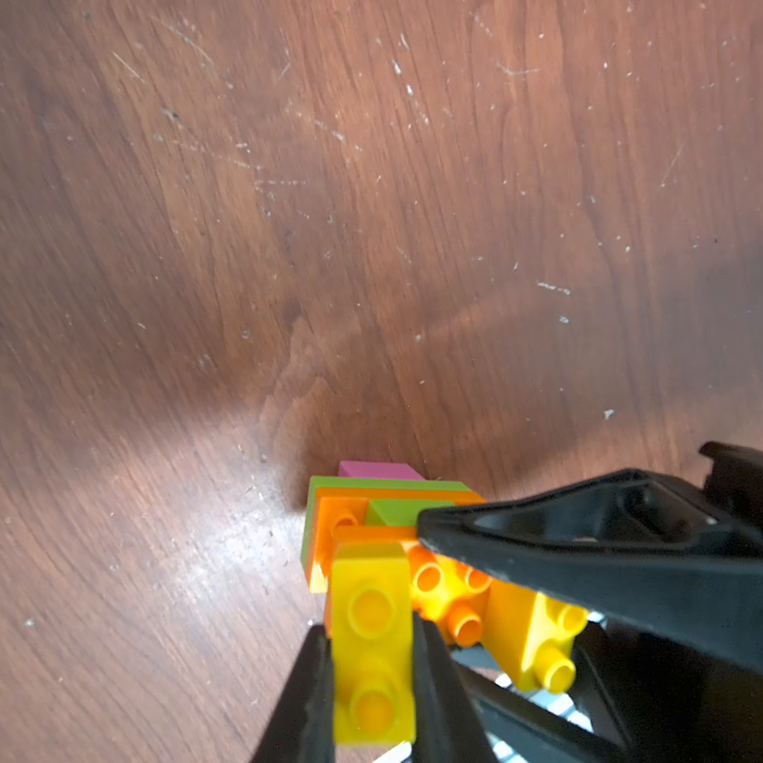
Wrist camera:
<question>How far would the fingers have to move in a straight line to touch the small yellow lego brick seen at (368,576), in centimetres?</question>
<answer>Close to 2.4 centimetres.</answer>
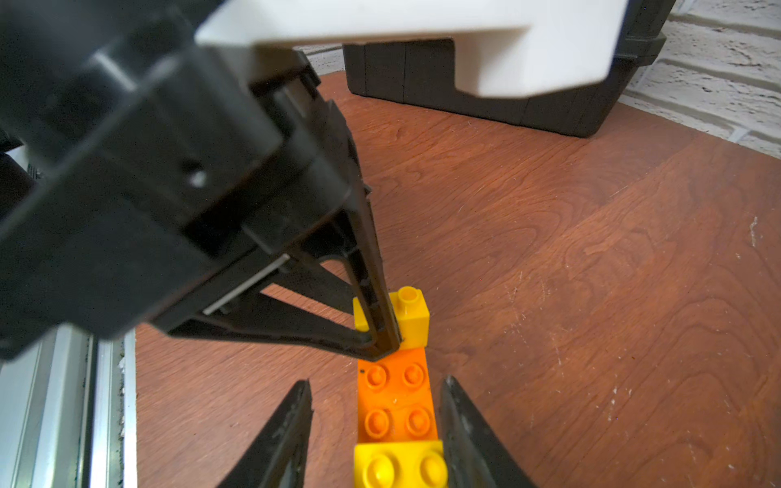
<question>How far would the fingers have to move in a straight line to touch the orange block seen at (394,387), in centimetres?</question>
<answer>Close to 1.7 centimetres.</answer>
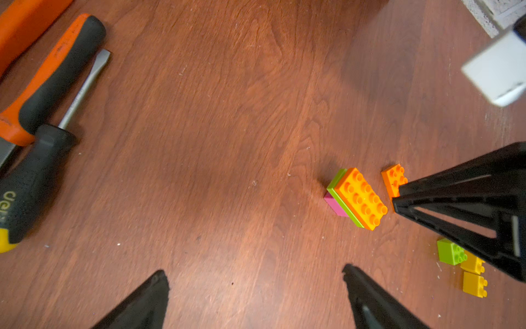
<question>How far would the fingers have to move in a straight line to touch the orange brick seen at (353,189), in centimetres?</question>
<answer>Close to 15.5 centimetres.</answer>
